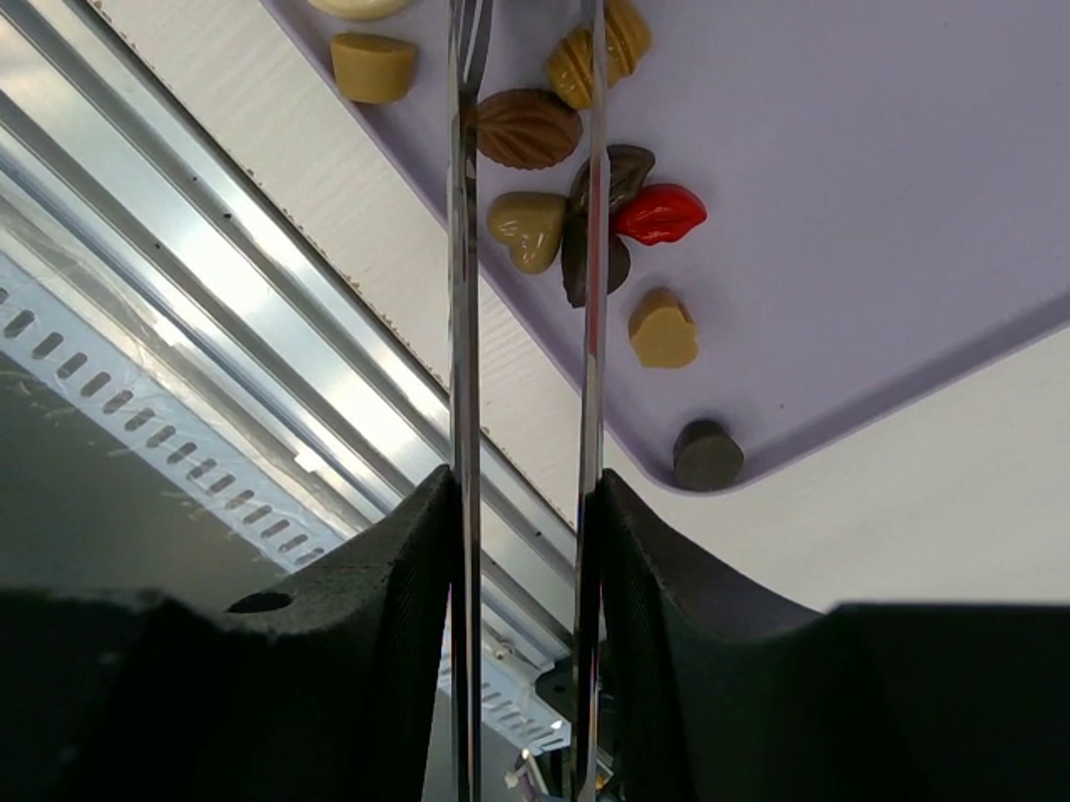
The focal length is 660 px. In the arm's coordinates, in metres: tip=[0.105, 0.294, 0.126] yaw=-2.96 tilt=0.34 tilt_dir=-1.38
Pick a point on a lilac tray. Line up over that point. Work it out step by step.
Lilac tray: pixel (871, 149)
Going straight down, the gripper lands at: (531, 298)
Offset right in the image ≈ 0.114 m
Offset up in the image ≈ 0.055 m
Image right, in the arm's axes = (cos(yaw), sin(yaw)) = (cos(-2.96), sin(-2.96)) = (-0.984, -0.181)
Image up, in the arm's axes = (-sin(yaw), cos(yaw)) = (0.181, -0.984)
Move = offset right · image right + offset up · image up = 0.114 · (-0.984, -0.181) + 0.055 · (0.181, -0.984) = (-0.102, -0.075) m
Target = tip + move = (0.105, 0.294) + (-0.102, -0.075) = (0.003, 0.219) m
Length of the move = √((-0.102)² + (-0.075)²) = 0.127 m
Lined up before moving (within 0.02 m)? 0.127 ≥ 0.02, so no
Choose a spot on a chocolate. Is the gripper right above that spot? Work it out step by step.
Chocolate: pixel (529, 132)
Going straight down, the gripper lands at: (531, 298)
Offset right in the image ≈ -0.001 m
Offset up in the image ≈ 0.061 m
Image right, in the arm's axes = (cos(yaw), sin(yaw)) = (cos(-2.96), sin(-2.96)) = (-0.984, -0.181)
Image up, in the arm's axes = (-sin(yaw), cos(yaw)) = (0.181, -0.984)
Move = offset right · image right + offset up · image up = -0.001 · (-0.984, -0.181) + 0.061 · (0.181, -0.984) = (0.012, -0.060) m
Target = tip + move = (0.105, 0.294) + (0.012, -0.060) = (0.117, 0.234) m
Length of the move = √(0.012² + (-0.060)²) = 0.061 m
Lined up (within 0.02 m)? 0.061 ≥ 0.02, so no
